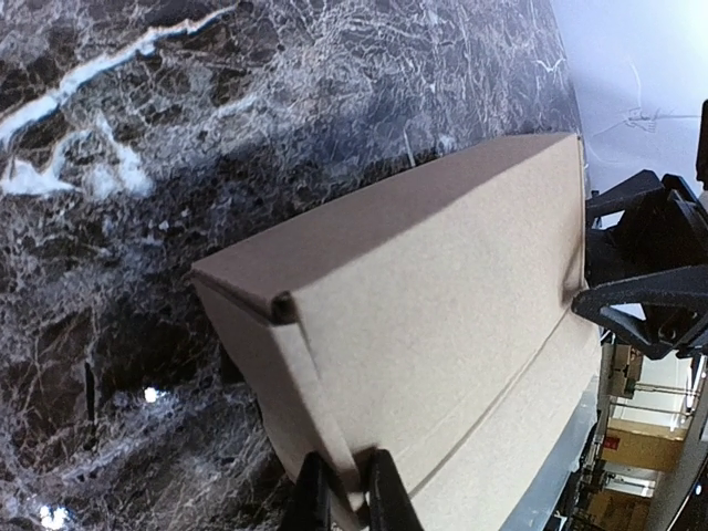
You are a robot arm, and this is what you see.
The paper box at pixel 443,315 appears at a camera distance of 3.9 inches.
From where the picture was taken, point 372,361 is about 3.3 inches away.
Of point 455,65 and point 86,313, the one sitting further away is point 455,65.
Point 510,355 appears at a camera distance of 5.2 inches.
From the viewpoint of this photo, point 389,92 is 6.5 inches away.
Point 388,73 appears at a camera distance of 6.4 inches.
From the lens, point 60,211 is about 3.1 inches away.
